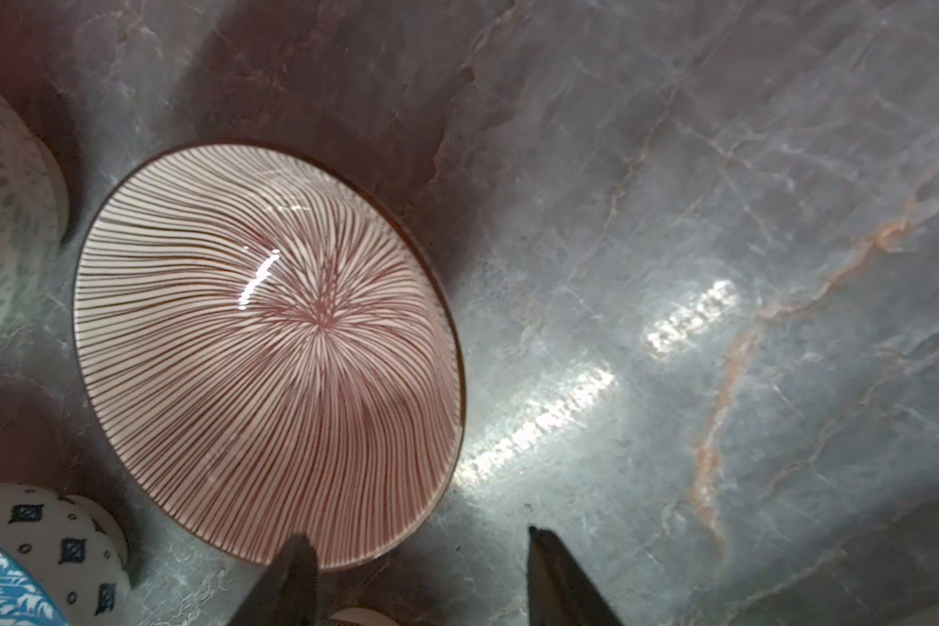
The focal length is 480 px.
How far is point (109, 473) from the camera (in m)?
0.23
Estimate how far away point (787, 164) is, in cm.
14.2
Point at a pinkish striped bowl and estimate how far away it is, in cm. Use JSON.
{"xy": [269, 352], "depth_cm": 17.8}
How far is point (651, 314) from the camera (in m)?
0.16
